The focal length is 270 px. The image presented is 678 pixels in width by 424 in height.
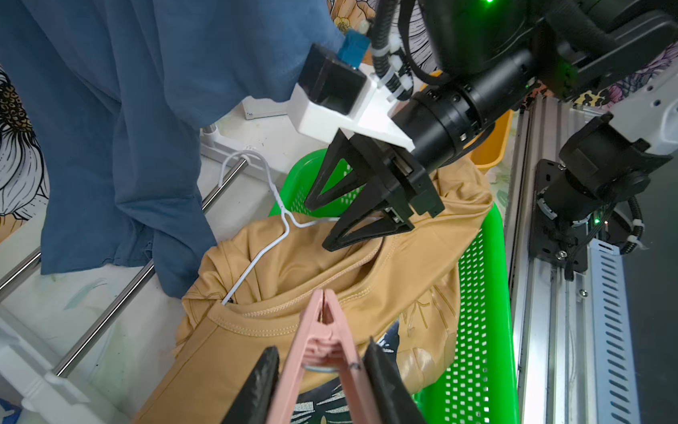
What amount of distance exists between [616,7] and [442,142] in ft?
0.383

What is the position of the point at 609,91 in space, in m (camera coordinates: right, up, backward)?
(0.549, 0.229, -0.576)

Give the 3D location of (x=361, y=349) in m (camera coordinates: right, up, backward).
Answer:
(0.019, -0.113, -0.239)

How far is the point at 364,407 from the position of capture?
73 millimetres

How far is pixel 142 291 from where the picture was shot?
368 millimetres

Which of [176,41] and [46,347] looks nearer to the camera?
[176,41]

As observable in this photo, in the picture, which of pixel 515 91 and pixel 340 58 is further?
pixel 515 91

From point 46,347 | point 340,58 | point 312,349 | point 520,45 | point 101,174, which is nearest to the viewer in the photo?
point 312,349

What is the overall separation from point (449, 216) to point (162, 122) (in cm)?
31.0

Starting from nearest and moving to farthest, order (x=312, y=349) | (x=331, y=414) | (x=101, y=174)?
(x=312, y=349) < (x=331, y=414) < (x=101, y=174)

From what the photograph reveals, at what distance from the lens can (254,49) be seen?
0.514ft

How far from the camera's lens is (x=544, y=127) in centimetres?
57.3

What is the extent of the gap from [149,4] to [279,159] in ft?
1.144

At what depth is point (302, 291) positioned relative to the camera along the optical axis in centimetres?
25.4

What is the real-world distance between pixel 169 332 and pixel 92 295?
0.447ft

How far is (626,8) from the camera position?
16.8 centimetres

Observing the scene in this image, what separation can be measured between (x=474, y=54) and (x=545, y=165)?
43.0cm

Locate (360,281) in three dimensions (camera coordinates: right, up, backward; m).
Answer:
(0.021, -0.066, -0.277)

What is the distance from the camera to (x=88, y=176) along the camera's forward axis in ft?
1.311

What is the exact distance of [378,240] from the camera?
0.292 meters

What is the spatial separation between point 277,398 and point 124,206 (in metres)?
0.369

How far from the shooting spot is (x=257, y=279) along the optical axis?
253 mm

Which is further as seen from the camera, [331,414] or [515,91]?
[331,414]
